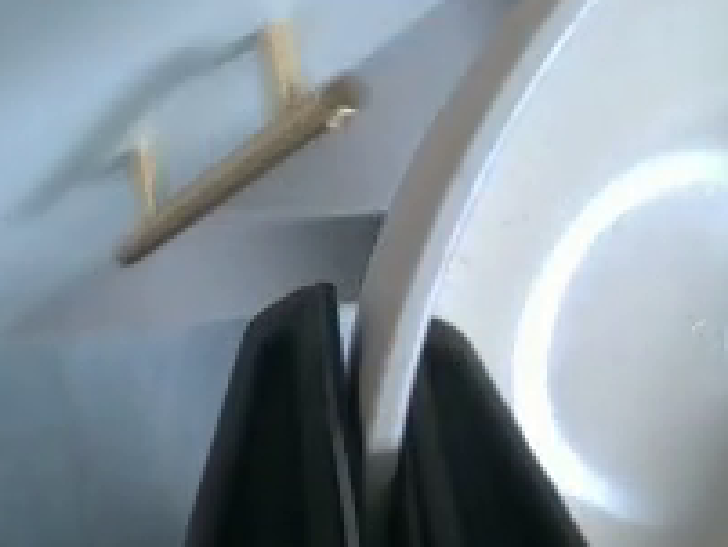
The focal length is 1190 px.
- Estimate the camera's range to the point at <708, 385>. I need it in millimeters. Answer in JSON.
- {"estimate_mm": 178}
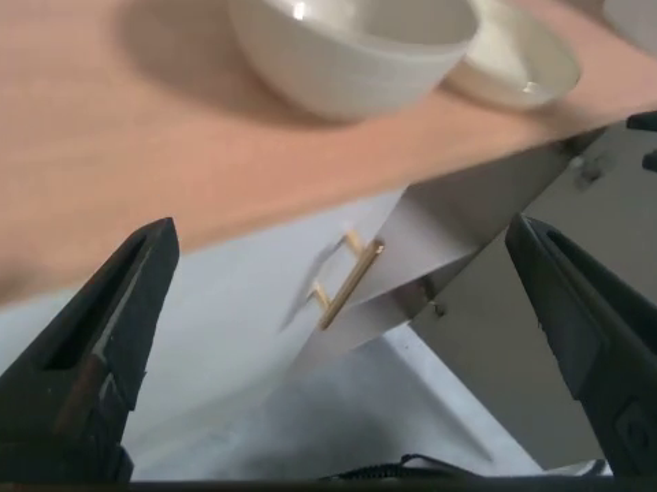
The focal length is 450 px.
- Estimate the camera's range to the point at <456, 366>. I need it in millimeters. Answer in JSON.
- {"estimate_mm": 989}
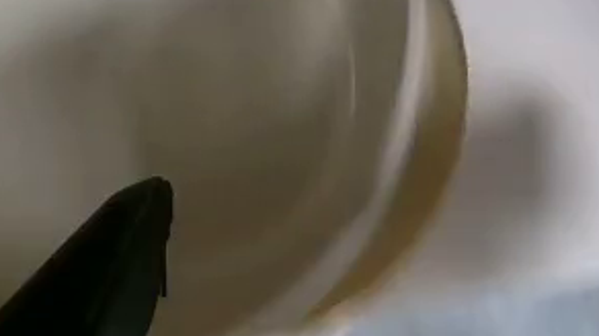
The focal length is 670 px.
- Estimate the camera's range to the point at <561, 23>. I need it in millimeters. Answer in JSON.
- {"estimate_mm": 200}
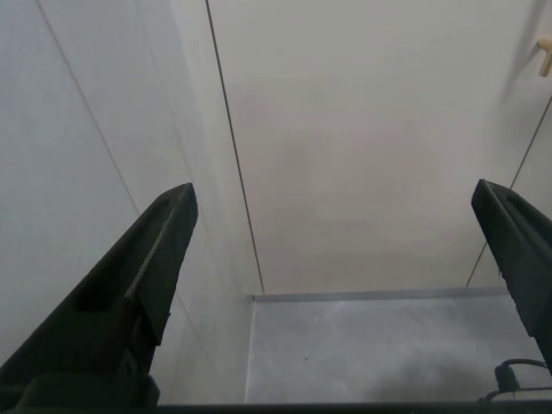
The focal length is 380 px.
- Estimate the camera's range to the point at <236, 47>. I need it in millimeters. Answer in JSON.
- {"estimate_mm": 414}
